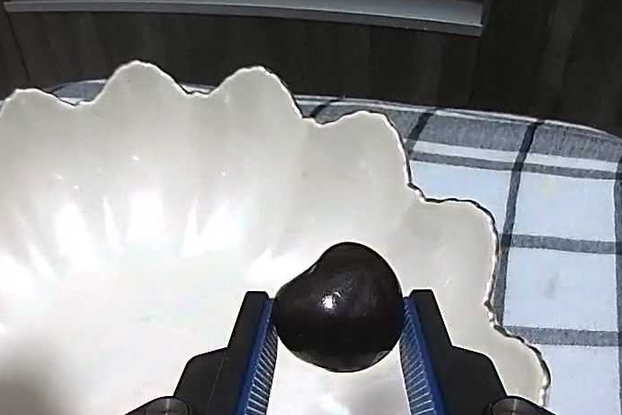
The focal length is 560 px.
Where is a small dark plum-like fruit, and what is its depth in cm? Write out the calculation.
Location: (338, 319)
Edge pixels: (294, 355), (393, 272)
Span in the image = sqrt((393 - 294)^2 + (355 - 272)^2) = 129 px
Physical span: about 2.8 cm
Distance from the camera = focal length * physical span / span in the image = 560 * 2.8 / 129 = 12.2 cm
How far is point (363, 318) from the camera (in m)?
0.112
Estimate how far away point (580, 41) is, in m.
0.545
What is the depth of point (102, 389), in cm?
20.6
